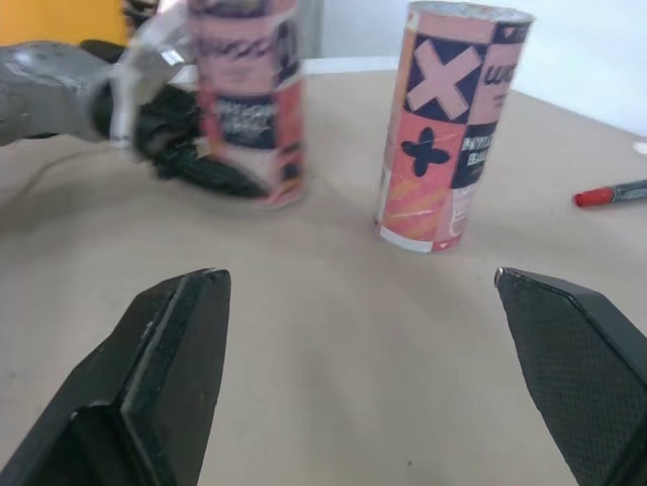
What's the depth of pixel 452,274 in this frame (cm)? Digits only.
26.1
For my depth test, please say which of pixel 173,159 and pixel 97,313 is the farther object.
pixel 173,159
Of pixel 371,305 and pixel 470,32, which has the smaller depth?
pixel 470,32
Is pixel 63,166 or is pixel 459,36 the farther one from the camera?
pixel 63,166
Pixel 452,274 is how far from pixel 63,166 (cm)? Digits only.
33.6
